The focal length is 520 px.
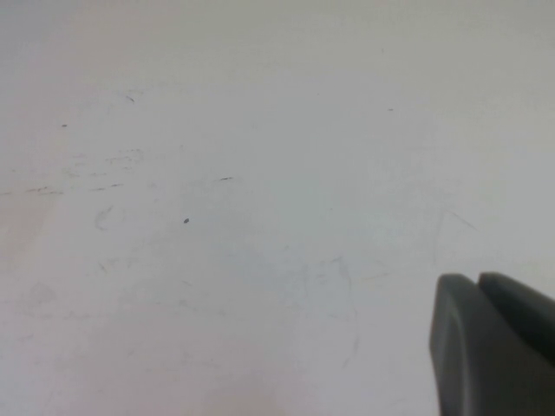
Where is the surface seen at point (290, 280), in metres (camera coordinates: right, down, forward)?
(0.008, 0.036, 0.306)

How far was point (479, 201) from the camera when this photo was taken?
1.116 ft

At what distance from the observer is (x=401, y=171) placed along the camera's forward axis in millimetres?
371

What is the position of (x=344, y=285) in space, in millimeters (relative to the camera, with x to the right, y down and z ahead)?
(39, 38, 300)

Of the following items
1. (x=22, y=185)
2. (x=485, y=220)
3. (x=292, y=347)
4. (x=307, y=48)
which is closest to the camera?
(x=292, y=347)

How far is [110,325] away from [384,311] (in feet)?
0.494

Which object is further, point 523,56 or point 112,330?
point 523,56

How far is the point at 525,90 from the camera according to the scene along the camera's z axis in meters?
0.429

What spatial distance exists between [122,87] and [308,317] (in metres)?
0.319

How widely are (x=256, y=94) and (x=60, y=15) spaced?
0.325 metres

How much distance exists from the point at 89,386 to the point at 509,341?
0.232 metres

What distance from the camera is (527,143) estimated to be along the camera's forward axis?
1.244 feet

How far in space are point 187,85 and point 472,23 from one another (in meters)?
0.288

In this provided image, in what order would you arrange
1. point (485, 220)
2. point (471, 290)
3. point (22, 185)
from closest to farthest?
point (471, 290)
point (485, 220)
point (22, 185)

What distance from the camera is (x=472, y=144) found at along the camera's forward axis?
385mm

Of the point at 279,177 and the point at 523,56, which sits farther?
the point at 523,56

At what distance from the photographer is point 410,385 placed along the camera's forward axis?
25.2cm

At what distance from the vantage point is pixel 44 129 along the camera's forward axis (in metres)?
0.451

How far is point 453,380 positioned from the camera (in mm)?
106

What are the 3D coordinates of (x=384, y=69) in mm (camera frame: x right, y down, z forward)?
(99, -136, 480)

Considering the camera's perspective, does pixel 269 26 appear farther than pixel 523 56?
Yes

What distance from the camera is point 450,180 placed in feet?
1.174

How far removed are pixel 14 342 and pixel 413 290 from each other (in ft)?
0.725
